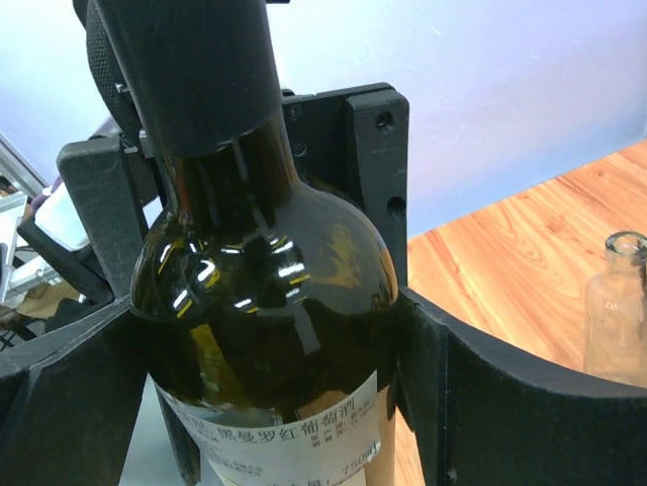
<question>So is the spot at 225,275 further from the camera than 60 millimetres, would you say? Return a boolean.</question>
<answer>True</answer>
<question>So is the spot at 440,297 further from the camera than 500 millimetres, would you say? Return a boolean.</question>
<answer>True</answer>
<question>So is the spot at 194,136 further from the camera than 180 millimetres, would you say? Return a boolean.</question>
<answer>False</answer>
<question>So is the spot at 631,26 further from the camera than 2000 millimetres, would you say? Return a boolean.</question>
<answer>False</answer>
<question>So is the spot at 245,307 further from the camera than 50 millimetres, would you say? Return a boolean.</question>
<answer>True</answer>
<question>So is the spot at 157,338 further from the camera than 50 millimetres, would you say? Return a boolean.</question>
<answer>True</answer>
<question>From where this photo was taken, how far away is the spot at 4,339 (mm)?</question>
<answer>About 2285 millimetres.</answer>
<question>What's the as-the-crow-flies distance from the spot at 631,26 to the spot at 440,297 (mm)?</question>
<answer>About 522 millimetres.</answer>
